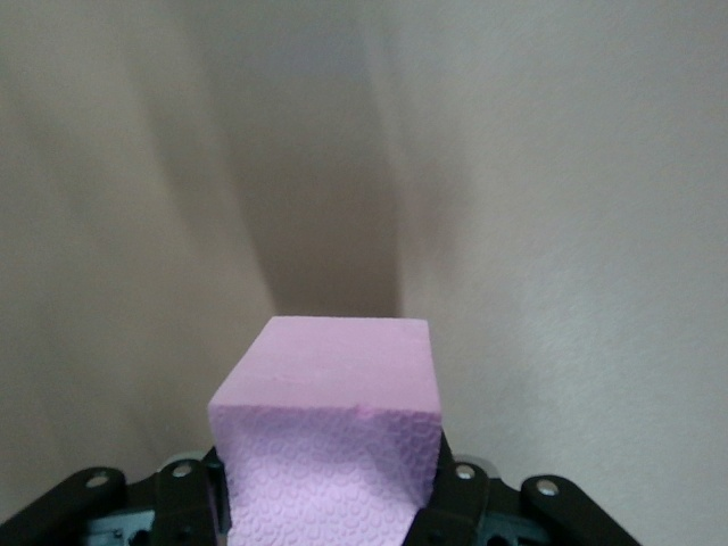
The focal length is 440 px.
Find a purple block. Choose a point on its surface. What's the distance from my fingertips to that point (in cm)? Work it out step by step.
Where the fingertips would meet: pixel (339, 444), depth ≈ 16.4 cm
Purple block: pixel (324, 418), depth ≈ 11.1 cm
Forward = object depth - fingertip depth = 11.1 - 16.4 = -5.3 cm
Right of the fingertips ≈ 0.0 cm
Down from the fingertips ≈ -2.7 cm
Total distance = √(forward² + right² + down²) = √((-5.3)² + 0.0² + (-2.7)²) = 5.9 cm
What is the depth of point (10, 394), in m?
0.29
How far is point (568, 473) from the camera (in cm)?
22.8
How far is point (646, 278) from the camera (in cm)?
19.4
